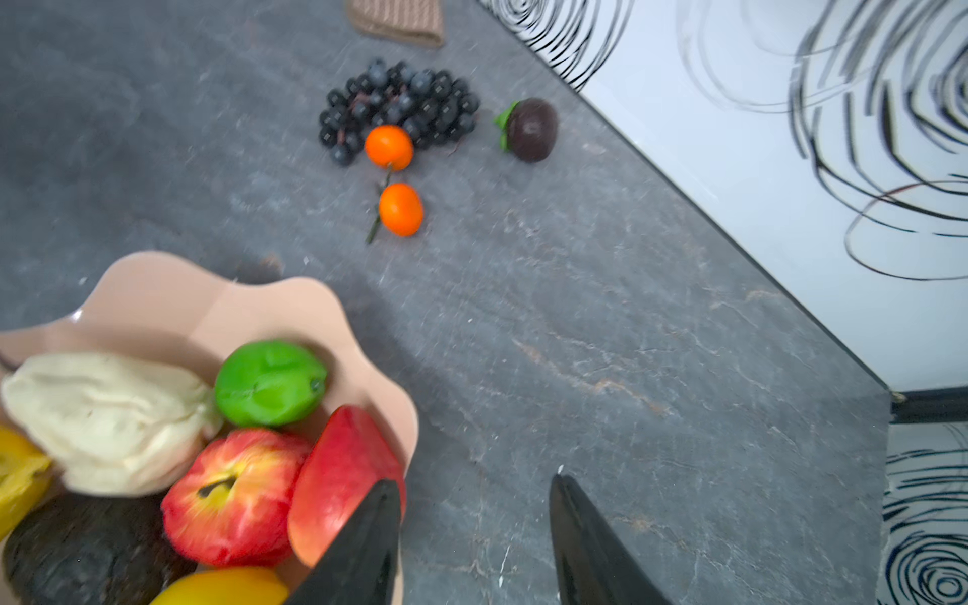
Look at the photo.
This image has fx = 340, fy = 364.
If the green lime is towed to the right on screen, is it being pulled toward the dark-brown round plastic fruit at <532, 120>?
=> Yes.
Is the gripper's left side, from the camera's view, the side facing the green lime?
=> Yes.
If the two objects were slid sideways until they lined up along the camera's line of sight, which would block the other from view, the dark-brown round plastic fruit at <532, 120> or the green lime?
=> The green lime.
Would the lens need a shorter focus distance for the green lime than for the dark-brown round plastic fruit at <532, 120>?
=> Yes.
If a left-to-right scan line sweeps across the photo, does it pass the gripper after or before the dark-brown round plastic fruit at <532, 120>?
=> Before.
